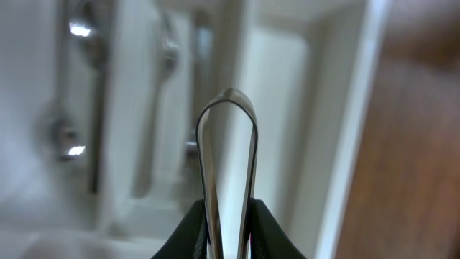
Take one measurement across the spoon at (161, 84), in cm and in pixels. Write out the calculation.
Actual size ≈ 17.9 cm
Edge pixels: (144, 195), (171, 24)
Size in pixels = √((171 - 144)² + (195 - 24)²) = 173 px
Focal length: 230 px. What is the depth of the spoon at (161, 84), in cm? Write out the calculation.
Depth = focal length · actual size / size in pixels = 230 · 17.9 / 173 = 23.8 cm
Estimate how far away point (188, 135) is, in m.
0.244
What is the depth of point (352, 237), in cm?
26.8
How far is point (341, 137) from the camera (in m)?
0.248
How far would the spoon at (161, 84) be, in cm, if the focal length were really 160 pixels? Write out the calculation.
Depth = focal length · actual size / size in pixels = 160 · 17.9 / 173 = 16.6 cm
